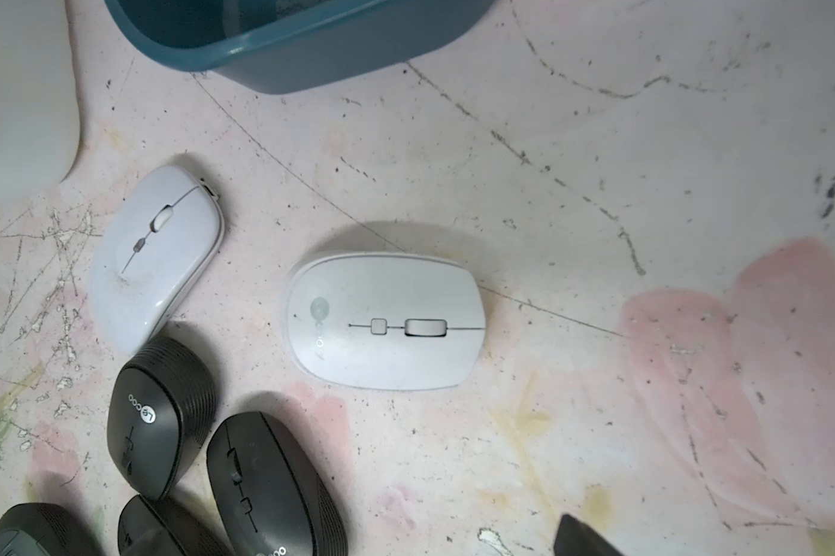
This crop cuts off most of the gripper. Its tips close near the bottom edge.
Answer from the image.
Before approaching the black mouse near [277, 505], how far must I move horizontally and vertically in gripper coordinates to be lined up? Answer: 4.2 centimetres to the left, 7.8 centimetres down
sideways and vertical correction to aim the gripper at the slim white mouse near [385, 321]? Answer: 0.9 centimetres to the right, 1.3 centimetres up
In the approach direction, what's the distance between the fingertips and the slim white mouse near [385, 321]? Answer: approximately 8.7 centimetres
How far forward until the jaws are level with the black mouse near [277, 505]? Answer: approximately 7.8 centimetres
